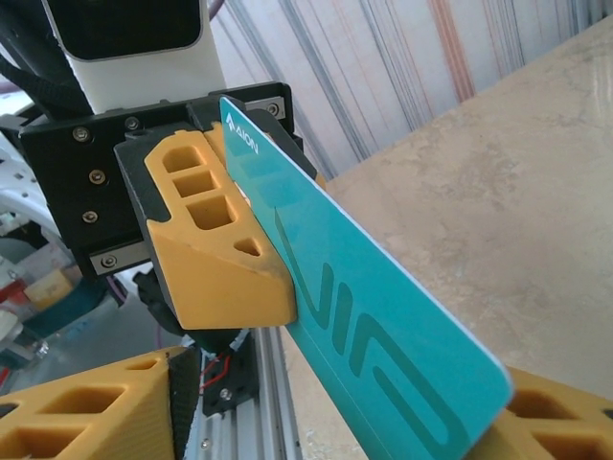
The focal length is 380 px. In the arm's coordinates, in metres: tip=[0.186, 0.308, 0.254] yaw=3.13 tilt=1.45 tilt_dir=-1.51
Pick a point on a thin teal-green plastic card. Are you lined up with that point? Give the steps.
Thin teal-green plastic card: pixel (369, 322)
Going straight down, the gripper lands at: (307, 363)
Gap right in the picture ≈ 0.024 m
Gap up in the picture ≈ -0.014 m (as if seen from straight overhead; perspective puts the point's pixel above the landing spot)
Picture right, in the arm's axes = (cos(yaw), sin(yaw)) = (cos(3.13), sin(3.13)) = (-1.000, 0.012)
Picture up, in the arm's axes = (-sin(yaw), cos(yaw)) = (-0.012, -1.000)
Move = gap right · picture right + gap up · picture up = 0.024 · (-1.000, 0.012) + (-0.014) · (-0.012, -1.000) = (-0.024, 0.014) m
Target = tip + move = (0.186, 0.308) + (-0.024, 0.014) = (0.162, 0.322) m
Distance to move = √((-0.024)² + 0.014²) = 0.028 m
Lined up (within 0.02 m)? 0.028 ≥ 0.02, so no
